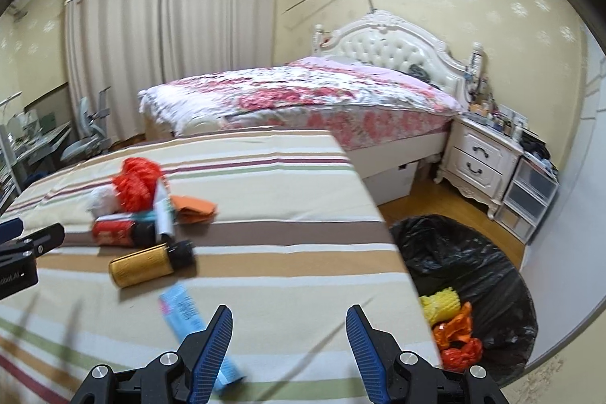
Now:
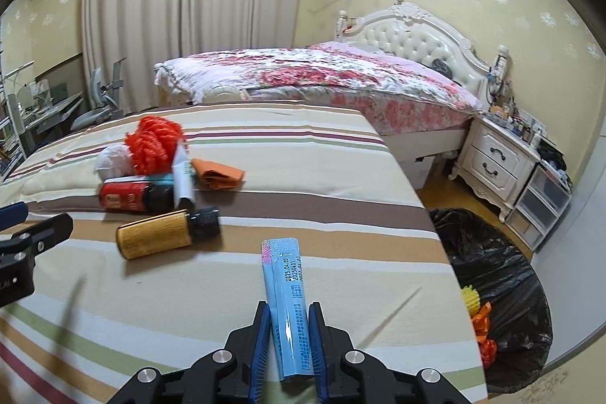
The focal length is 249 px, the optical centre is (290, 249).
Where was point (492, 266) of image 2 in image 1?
[471, 266]
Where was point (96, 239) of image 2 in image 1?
[92, 271]
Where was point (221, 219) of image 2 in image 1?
[196, 249]
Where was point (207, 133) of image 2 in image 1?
[185, 167]
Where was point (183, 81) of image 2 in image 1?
[165, 111]
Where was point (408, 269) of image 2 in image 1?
[361, 281]
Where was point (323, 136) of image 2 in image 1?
[290, 162]
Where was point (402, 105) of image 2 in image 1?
[380, 116]
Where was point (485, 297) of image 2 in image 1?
[467, 297]
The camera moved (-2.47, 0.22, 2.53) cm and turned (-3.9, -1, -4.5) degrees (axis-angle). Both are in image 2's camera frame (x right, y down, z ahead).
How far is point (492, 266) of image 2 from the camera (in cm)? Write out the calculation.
Same point in image 1: (471, 266)
Lens distortion: too large to triangulate
Depth ≈ 29.5 cm
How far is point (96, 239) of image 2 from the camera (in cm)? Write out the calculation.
Same point in image 1: (92, 271)
Lens distortion: too large to triangulate
Depth ≈ 15.6 cm
